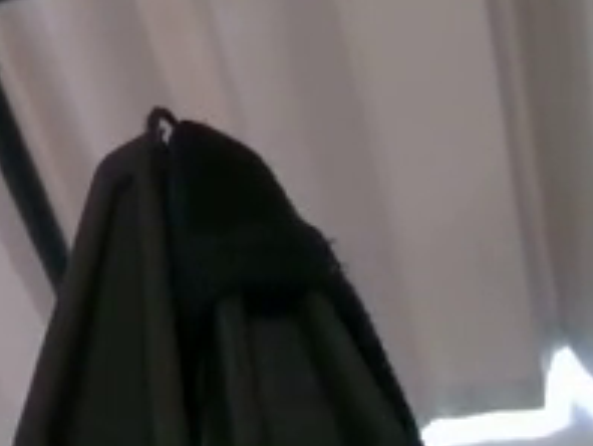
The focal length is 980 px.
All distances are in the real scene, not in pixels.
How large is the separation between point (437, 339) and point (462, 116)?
379 millimetres

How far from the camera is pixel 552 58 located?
1.191 metres

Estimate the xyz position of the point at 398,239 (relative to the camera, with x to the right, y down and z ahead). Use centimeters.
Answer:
(12.3, 2.1, 132.4)

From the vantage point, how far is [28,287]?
1.248m

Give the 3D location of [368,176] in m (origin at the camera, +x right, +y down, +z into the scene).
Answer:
(0.081, -0.057, 1.248)

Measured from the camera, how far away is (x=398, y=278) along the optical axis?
1.369m

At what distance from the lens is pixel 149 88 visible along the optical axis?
111.2 cm

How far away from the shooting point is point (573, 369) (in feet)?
5.052

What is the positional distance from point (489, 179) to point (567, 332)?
34.5 cm

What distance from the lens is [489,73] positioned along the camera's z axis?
1172 millimetres

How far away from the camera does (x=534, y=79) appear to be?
121.6cm

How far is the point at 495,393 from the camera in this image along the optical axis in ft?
4.997

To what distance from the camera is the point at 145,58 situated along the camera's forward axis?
3.586ft

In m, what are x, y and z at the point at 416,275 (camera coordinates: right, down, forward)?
(0.150, 0.070, 1.369)
